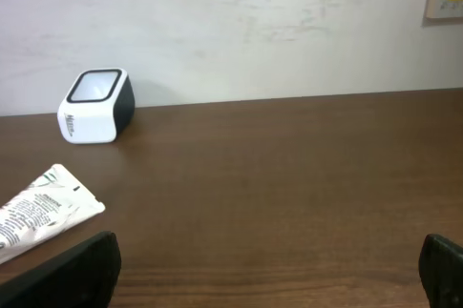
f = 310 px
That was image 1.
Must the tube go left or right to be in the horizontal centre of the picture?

Right.

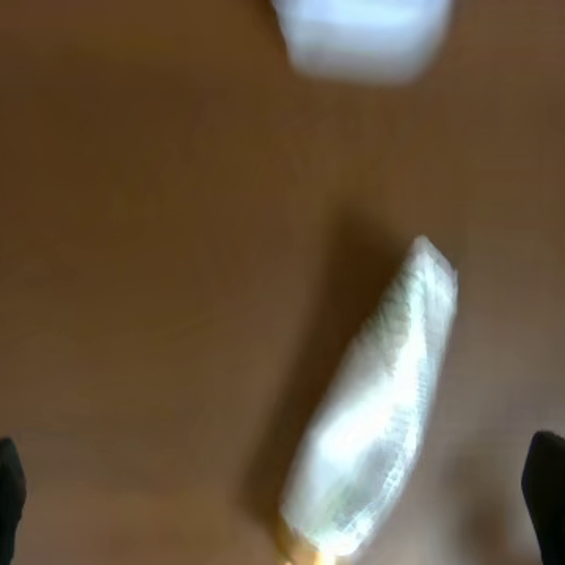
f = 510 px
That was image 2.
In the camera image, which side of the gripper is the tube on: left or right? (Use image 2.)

Right.

